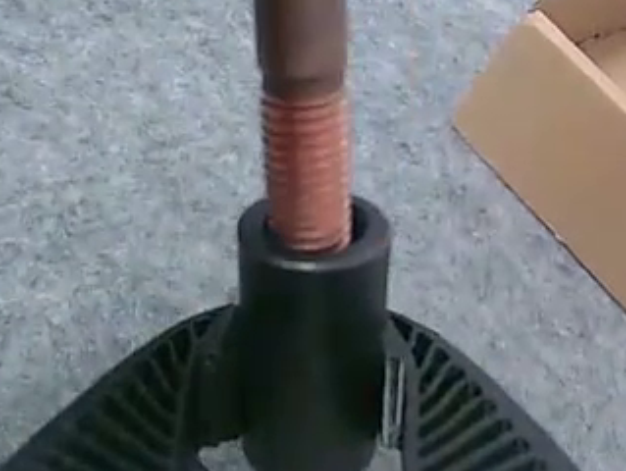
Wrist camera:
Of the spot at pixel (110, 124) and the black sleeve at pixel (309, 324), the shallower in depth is the black sleeve at pixel (309, 324).
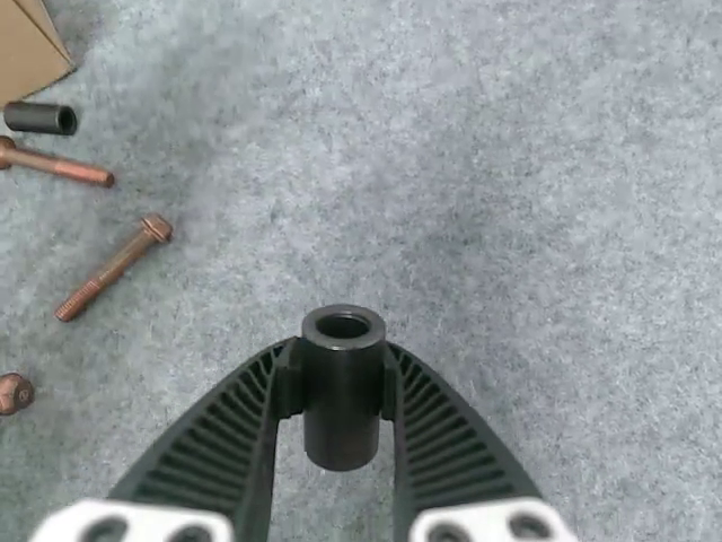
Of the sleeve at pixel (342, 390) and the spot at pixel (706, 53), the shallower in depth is the sleeve at pixel (342, 390).
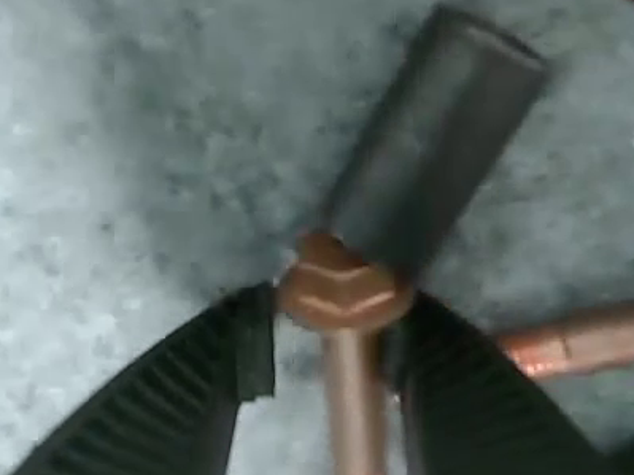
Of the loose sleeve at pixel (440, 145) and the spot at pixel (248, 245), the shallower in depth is the loose sleeve at pixel (440, 145).
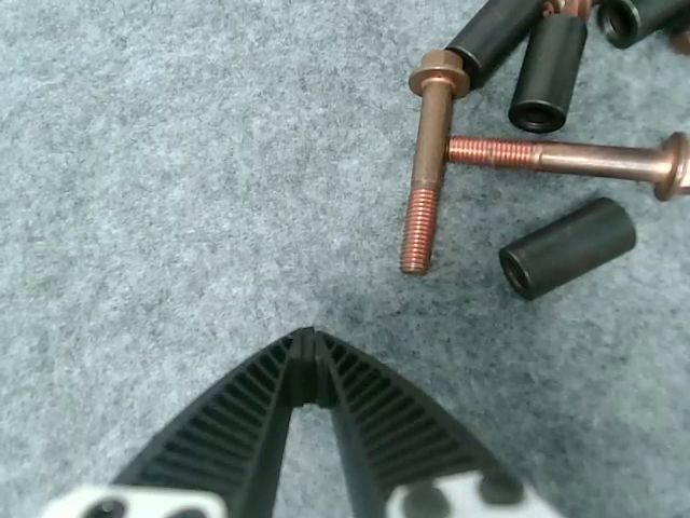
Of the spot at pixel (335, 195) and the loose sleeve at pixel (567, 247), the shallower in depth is the loose sleeve at pixel (567, 247).
